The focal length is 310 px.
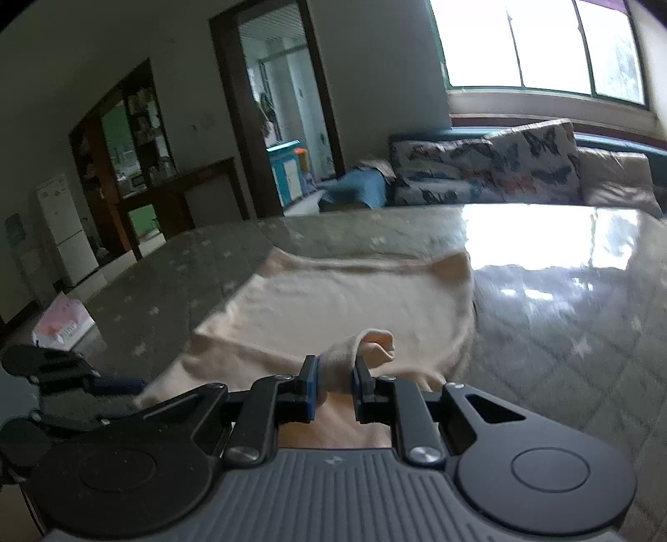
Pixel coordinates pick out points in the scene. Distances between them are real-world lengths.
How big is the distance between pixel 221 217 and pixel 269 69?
2.56 meters

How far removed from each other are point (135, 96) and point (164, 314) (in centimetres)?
341.3

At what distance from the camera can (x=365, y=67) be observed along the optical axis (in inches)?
64.93

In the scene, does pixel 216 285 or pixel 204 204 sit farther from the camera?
pixel 204 204

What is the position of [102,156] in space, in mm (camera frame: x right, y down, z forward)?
(-3252, -1871, 3164)

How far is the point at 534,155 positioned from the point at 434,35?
3.215ft

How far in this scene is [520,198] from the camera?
1.42 meters

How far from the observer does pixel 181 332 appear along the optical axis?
1.162 ft

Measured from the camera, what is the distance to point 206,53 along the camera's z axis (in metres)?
1.86

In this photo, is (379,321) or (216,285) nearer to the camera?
(379,321)

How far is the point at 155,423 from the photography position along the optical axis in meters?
0.07

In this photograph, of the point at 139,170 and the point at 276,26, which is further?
the point at 139,170

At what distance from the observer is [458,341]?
247 millimetres

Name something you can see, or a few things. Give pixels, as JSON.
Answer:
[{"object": "clear glossy sheet", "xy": [563, 267]}]

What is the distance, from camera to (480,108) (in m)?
1.97

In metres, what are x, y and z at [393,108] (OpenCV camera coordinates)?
(0.392, -1.184, 1.749)

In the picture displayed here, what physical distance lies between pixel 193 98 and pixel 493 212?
271.7 cm

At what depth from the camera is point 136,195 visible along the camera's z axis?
196.4 centimetres
